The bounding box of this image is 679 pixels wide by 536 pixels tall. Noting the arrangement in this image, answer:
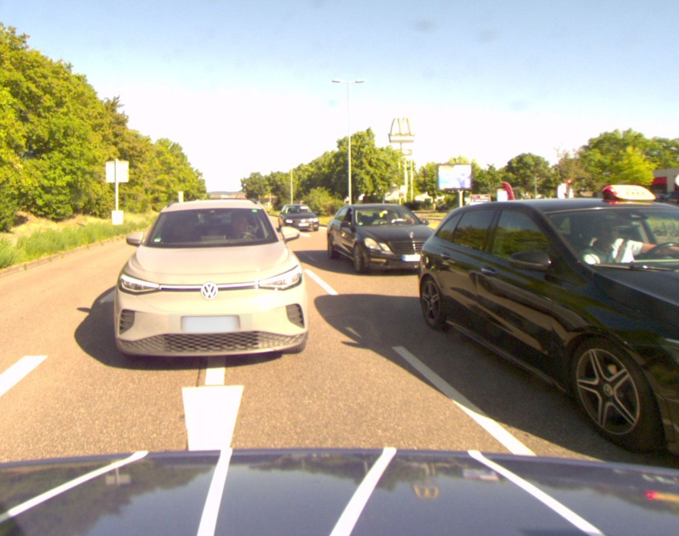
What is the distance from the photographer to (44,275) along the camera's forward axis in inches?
437

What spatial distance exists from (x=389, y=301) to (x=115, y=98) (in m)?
41.8

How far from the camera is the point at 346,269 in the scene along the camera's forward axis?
12037 mm

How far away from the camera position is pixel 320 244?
18729 mm

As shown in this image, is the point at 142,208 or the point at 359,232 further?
the point at 142,208

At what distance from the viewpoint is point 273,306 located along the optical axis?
4562 mm

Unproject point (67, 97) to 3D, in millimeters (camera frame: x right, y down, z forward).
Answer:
(-17119, -10641, 26433)

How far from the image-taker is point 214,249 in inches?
203

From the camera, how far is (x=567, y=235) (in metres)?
4.34

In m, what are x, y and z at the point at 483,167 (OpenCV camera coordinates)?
(18.06, -13.72, 69.34)

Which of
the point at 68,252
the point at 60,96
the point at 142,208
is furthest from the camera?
the point at 142,208

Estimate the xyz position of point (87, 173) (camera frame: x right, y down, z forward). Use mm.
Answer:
(-16306, -5956, 27989)

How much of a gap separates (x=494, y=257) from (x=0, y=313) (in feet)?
24.2

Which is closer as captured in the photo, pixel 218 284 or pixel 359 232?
pixel 218 284

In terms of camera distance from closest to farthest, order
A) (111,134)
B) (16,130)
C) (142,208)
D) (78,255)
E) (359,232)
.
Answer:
(359,232) < (78,255) < (16,130) < (111,134) < (142,208)

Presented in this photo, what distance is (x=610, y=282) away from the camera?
510 centimetres

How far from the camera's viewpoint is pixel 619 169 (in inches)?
1450

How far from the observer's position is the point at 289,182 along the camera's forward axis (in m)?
66.8

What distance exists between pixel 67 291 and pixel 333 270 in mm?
6106

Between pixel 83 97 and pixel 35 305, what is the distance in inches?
1063

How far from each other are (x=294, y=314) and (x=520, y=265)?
2.09 metres

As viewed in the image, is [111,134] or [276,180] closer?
[111,134]

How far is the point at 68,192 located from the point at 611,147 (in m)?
70.0
